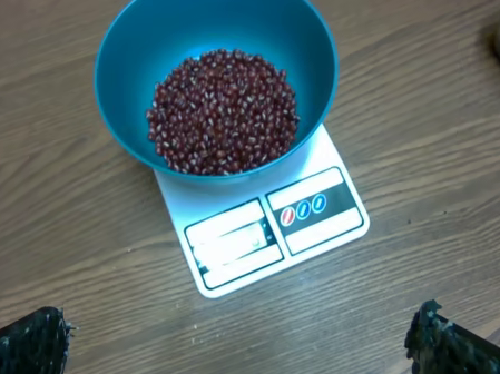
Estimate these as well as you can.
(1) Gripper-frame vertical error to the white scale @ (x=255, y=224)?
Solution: Move the gripper 0.077 m down.
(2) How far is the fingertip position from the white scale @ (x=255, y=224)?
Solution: About 0.205 m from the white scale @ (x=255, y=224).
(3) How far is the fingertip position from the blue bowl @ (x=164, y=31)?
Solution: About 0.270 m from the blue bowl @ (x=164, y=31).
